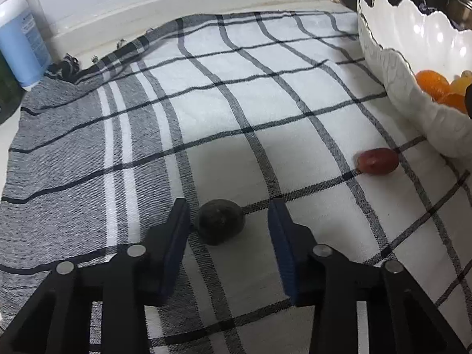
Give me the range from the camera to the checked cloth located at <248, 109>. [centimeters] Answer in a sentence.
In camera coordinates, the checked cloth located at <248, 109> has a depth of 20.4 centimeters.
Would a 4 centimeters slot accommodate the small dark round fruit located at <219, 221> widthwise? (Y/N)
Y
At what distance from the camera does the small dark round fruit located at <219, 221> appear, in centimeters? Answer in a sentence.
The small dark round fruit located at <219, 221> lies at roughly 12.5 centimeters from the camera.
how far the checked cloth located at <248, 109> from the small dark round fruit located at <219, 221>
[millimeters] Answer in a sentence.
The checked cloth located at <248, 109> and the small dark round fruit located at <219, 221> are 107 millimeters apart.
